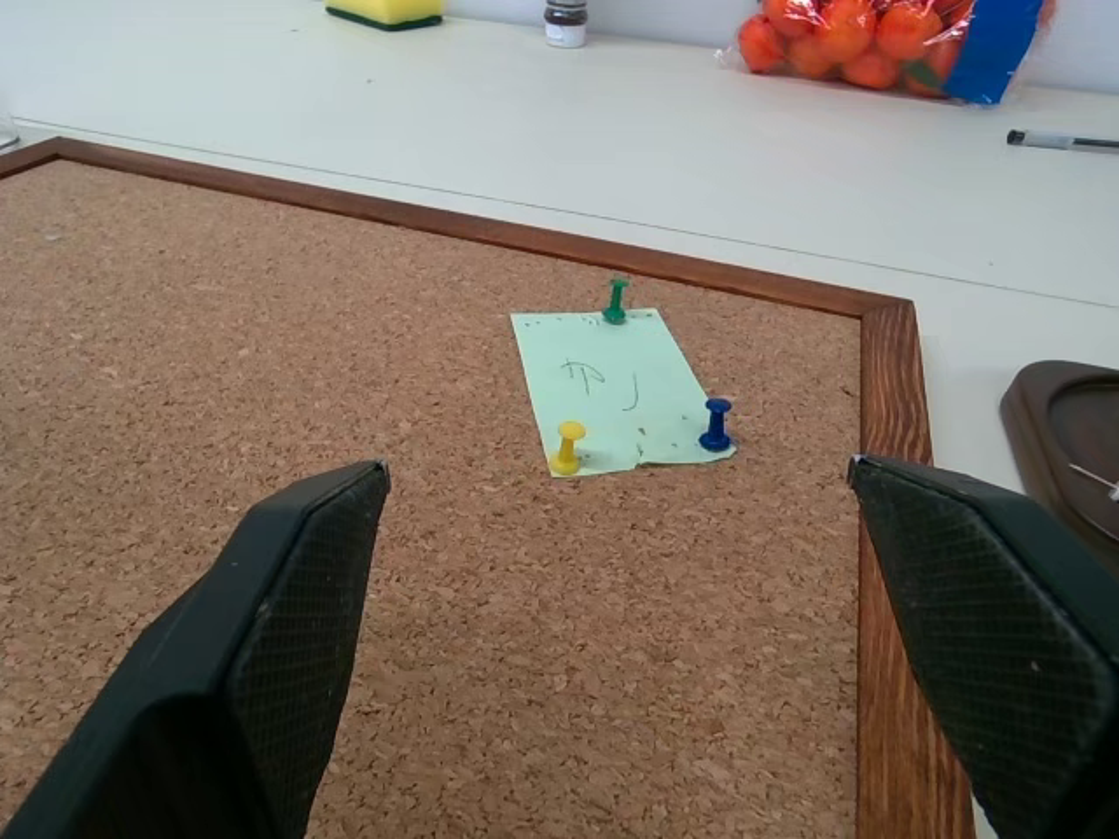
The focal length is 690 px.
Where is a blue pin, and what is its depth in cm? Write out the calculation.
Pixel: (715, 425)
Edge pixels: (715, 397), (715, 451)
Size in pixels = 451 - 397 = 54 px
Actual size: about 1.4 cm
Distance = focal length * actual size / size in pixels = 690 * 1.4 / 54 = 17.9 cm
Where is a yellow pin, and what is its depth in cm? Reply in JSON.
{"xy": [569, 446], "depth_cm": 17.0}
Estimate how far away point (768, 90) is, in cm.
52.0
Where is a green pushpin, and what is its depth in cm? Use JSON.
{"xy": [616, 299], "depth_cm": 22.8}
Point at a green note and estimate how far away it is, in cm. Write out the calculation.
Pixel: (616, 392)
Edge pixels: (532, 398), (695, 379)
Size in pixels = sqrt((695 - 532)^2 + (398 - 379)^2) = 164 px
Actual size: about 5.0 cm
Distance = focal length * actual size / size in pixels = 690 * 5.0 / 164 = 21.0 cm
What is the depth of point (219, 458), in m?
0.171
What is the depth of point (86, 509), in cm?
15.6
